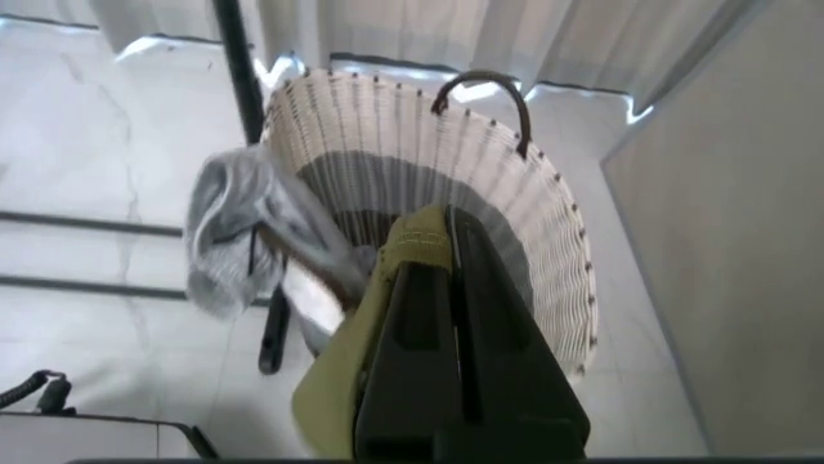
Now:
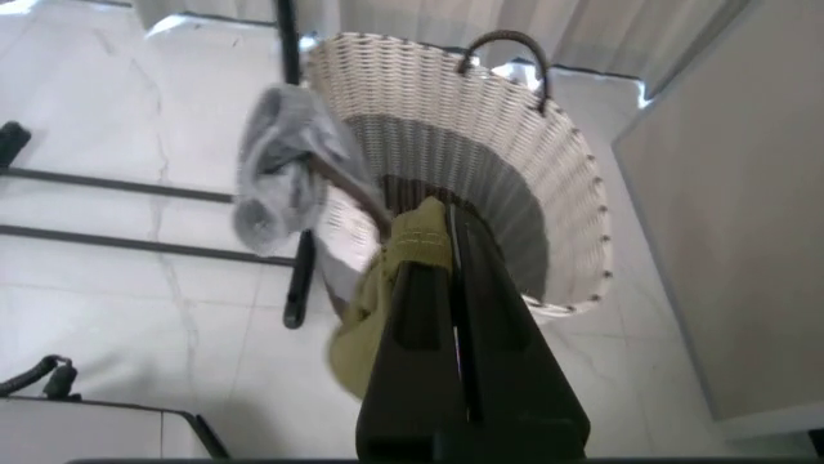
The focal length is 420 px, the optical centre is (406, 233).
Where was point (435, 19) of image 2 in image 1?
[417, 38]
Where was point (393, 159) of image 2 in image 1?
[370, 194]
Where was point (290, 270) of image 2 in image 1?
[266, 312]
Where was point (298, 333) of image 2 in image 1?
[274, 378]
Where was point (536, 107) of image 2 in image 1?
[516, 148]
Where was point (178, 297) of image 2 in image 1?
[147, 343]
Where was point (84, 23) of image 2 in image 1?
[50, 48]
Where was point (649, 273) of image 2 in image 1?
[641, 300]
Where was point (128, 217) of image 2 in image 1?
[94, 257]
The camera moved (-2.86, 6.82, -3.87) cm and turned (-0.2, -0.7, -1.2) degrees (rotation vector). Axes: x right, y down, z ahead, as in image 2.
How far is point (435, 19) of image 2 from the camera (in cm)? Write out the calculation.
Same point in image 1: (417, 38)
Lens distortion: small
Without the rotation = (417, 38) rotated by (0.2, 0.7, 1.2) degrees = (426, 36)
Shift in y = 36 - 19 = 17 px
Pixels from centre = 36 - 233 = -197 px
Depth = (focal length · move down - pixels from centre · move ahead) / shift = (420 · 6.82 - (-197) · (-3.87)) / 17 = (2864.4 - 762.39) / 17 = 2102.01 / 17 = 123.6 cm
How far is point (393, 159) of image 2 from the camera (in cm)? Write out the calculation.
Same point in image 1: (370, 194)
Lens distortion: small
Without the rotation = (370, 194) rotated by (0.2, 0.7, 1.2) degrees = (376, 192)
Shift in y = 192 - 159 = 33 px
Pixels from centre = 192 - 233 = -41 px
Depth = (focal length · move down - pixels from centre · move ahead) / shift = (420 · 6.82 - (-41) · (-3.87)) / 33 = (2864.4 - 158.67) / 33 = 2705.73 / 33 = 82.0 cm
